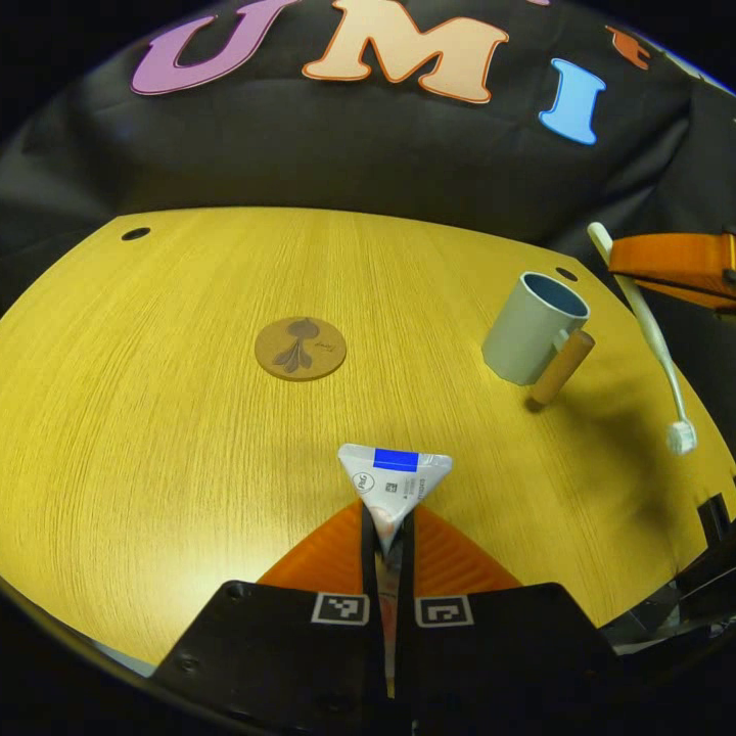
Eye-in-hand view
**In a camera frame with z pointing forward, is the z-offset from the toothpaste to the cup negative or positive?**
positive

**Dragging both straight at the camera, does the cup reach it after the toothpaste?**
yes

**Looking from the bottom of the picture upward, is the toothpaste seen earlier than the cup?**
yes

**Suppose a camera move to centre the cup is too small. Which side of centre will the cup still be on, right or left?**
right

**Turn the picture a quarter turn counterclockwise: would the toothpaste be below or above the cup?**
below

